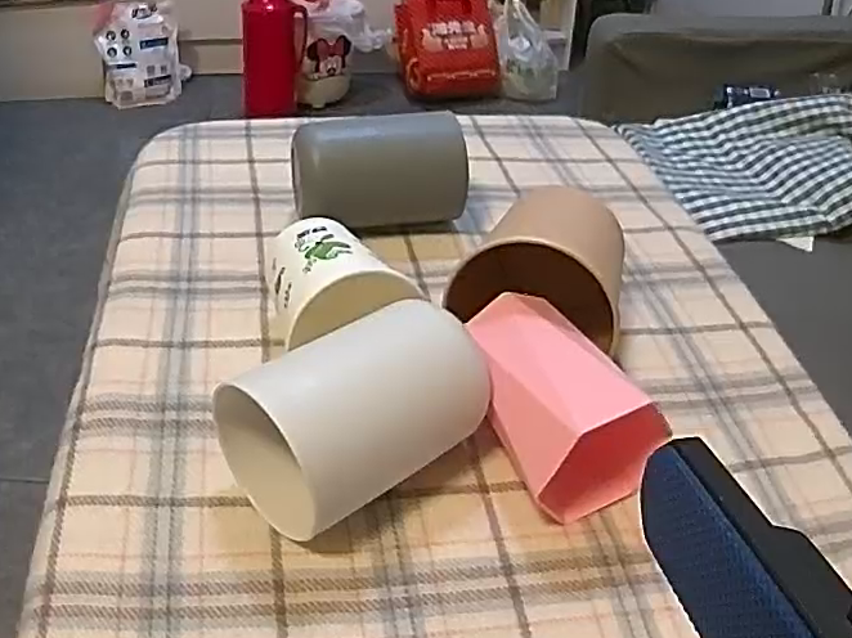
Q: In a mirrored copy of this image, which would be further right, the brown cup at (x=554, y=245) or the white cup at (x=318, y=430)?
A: the white cup
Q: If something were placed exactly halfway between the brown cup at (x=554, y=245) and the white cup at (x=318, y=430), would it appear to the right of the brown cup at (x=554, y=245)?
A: no
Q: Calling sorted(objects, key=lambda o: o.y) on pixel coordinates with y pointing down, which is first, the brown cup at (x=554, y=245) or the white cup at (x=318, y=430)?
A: the brown cup
